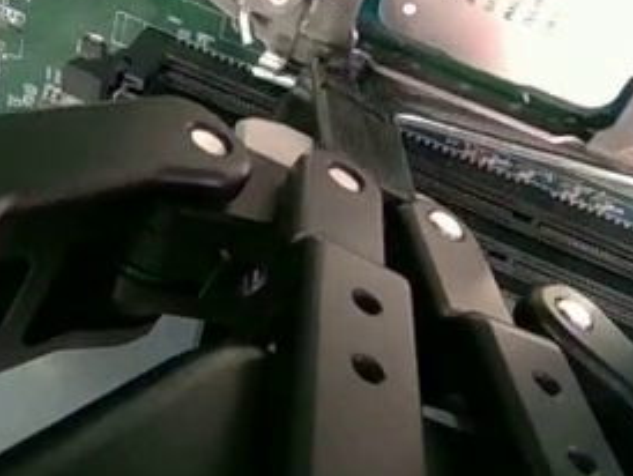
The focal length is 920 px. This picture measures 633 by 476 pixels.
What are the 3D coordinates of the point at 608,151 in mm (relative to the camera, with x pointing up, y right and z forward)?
(14, 46, 145)

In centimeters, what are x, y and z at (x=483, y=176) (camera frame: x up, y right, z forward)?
(1.1, 2.9, 16.1)

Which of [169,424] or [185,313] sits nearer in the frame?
[169,424]

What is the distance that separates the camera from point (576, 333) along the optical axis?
4.68 inches

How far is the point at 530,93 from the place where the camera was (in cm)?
14.4

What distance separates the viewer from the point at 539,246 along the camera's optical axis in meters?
0.167

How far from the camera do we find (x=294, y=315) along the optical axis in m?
0.094

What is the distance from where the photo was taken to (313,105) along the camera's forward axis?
14.0 centimetres

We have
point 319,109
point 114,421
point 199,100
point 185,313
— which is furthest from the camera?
point 199,100

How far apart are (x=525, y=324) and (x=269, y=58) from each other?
62 mm

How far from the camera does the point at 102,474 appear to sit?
0.234 ft

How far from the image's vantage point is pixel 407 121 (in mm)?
156

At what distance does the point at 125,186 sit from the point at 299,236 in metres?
0.021

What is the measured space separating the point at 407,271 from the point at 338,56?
44mm

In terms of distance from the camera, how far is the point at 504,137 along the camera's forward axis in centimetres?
15.4

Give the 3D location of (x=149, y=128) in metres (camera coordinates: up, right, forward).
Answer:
(0.014, -0.021, 0.111)

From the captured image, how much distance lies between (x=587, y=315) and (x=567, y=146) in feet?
0.115

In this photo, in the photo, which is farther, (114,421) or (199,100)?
(199,100)

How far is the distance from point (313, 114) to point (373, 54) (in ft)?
0.055

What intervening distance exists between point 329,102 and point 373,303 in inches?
1.95

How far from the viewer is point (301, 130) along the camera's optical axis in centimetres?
14.1

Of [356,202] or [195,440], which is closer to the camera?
[195,440]

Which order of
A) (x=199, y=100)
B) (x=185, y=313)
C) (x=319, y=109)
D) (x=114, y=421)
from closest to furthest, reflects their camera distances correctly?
(x=114, y=421), (x=185, y=313), (x=319, y=109), (x=199, y=100)
